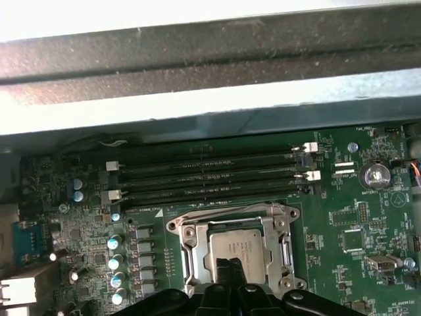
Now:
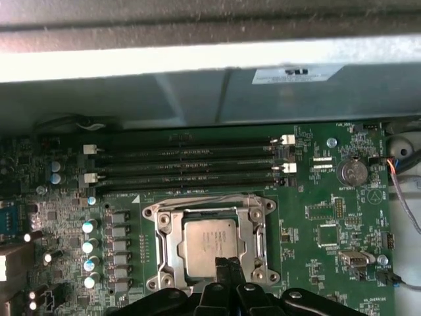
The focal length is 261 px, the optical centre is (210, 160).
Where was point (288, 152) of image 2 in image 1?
[311, 160]
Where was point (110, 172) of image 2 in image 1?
[132, 187]
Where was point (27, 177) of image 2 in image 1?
[49, 195]
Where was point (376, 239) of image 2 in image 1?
[402, 242]
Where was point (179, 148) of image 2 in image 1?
[200, 160]
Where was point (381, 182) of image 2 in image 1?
[404, 184]
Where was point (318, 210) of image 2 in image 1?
[342, 216]
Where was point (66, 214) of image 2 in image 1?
[89, 232]
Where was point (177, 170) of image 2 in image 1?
[199, 182]
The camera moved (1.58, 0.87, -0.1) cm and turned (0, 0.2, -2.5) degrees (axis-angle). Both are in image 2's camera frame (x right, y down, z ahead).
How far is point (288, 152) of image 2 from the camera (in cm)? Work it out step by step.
Same point in image 1: (311, 160)
Lens distortion: small
Without the rotation = (311, 160) rotated by (0, -0.2, 2.5) degrees = (310, 164)
Disparity in x = 310 - 288 = 22 px
Pixels from centre = 310 - 210 = 100 px
Depth = (focal length * move right - pixels from centre * move ahead) / disparity = (261 * 1.58 - 100 * (-0.1)) / 22 = (412.38 - (-10)) / 22 = 422.38 / 22 = 19.2 cm
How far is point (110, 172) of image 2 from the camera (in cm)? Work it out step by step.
Same point in image 1: (132, 187)
Lens distortion: small
Without the rotation = (132, 187) rotated by (0, -0.2, 2.5) degrees = (130, 184)
Disparity in x = 130 - 110 = 20 px
Pixels from centre = 130 - 210 = -80 px
Depth = (focal length * move right - pixels from centre * move ahead) / disparity = (261 * 1.58 - (-80) * (-0.1)) / 20 = (412.38 - 8) / 20 = 404.38 / 20 = 20.2 cm
